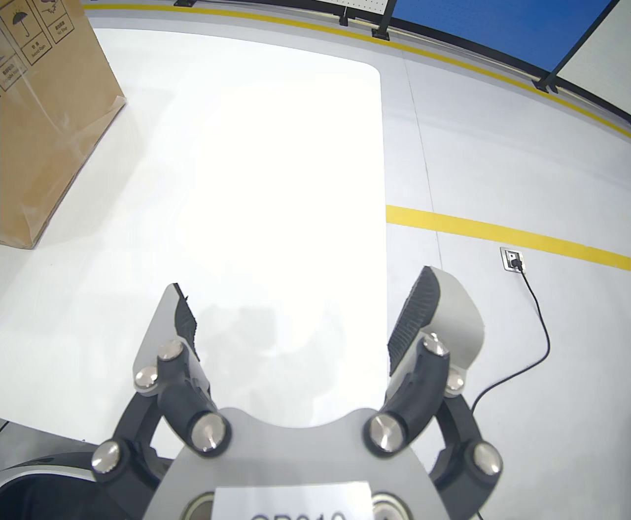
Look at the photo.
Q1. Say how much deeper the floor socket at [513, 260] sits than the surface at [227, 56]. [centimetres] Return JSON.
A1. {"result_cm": 64}

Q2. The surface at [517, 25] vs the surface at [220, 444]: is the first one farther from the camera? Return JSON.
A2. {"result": true}

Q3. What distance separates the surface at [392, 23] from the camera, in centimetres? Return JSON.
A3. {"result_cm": 161}

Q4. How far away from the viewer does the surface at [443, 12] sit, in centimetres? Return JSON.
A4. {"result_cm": 148}

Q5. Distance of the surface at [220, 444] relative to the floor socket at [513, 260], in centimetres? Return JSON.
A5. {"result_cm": 134}

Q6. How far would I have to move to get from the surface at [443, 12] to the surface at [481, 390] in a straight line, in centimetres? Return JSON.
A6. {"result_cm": 234}

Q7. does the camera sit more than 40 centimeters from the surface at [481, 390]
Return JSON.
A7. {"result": true}

